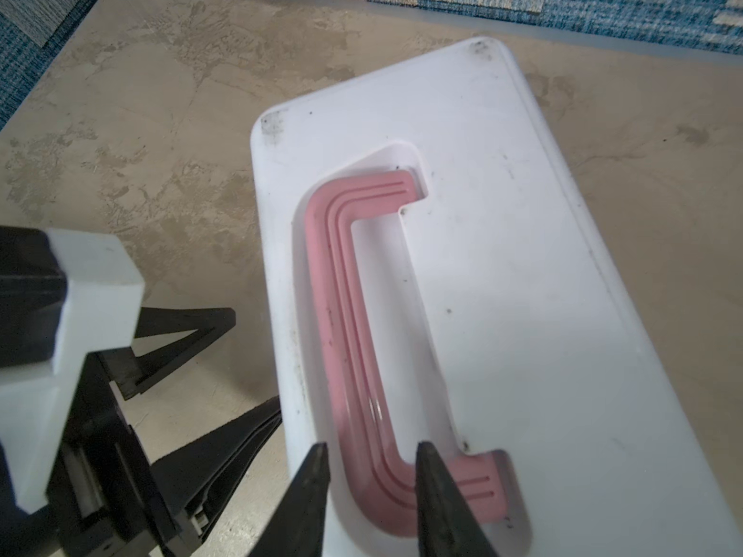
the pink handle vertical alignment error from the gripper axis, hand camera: 5.4 centimeters up
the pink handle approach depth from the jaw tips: 8.1 centimeters
